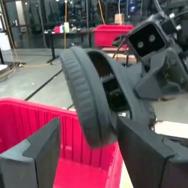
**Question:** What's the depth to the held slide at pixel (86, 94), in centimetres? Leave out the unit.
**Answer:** 13.4

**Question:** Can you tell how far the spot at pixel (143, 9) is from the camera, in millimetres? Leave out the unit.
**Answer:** 3014

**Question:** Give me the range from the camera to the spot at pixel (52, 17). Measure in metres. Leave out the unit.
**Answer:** 4.794

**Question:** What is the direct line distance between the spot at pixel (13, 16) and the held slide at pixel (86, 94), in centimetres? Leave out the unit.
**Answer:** 612.2

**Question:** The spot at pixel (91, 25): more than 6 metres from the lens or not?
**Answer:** No

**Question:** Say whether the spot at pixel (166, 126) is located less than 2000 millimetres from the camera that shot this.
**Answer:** Yes

